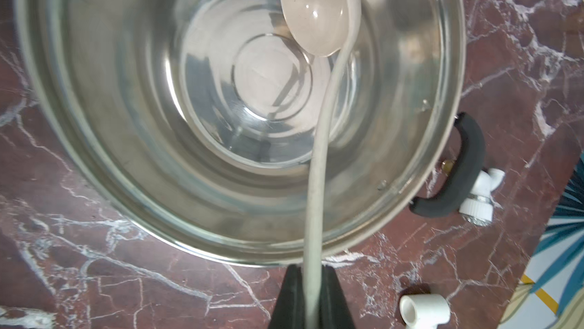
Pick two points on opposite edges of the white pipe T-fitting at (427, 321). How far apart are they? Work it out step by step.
True size ~ 6.4 cm
Edges: (405, 323), (449, 320)
Size in the image = sqrt((449 - 405)**2 + (323 - 320)**2) = 44 px
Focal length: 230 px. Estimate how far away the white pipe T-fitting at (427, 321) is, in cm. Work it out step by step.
Distance = focal length * true size / size in the image = 230 * 6.4 / 44 = 33.5 cm
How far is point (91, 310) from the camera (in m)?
0.230
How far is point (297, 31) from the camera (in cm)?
22.2
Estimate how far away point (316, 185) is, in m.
0.097
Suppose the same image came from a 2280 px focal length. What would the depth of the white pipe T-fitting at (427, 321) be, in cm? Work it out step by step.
Distance = focal length * true size / size in the image = 2280 * 6.4 / 44 = 331.6 cm
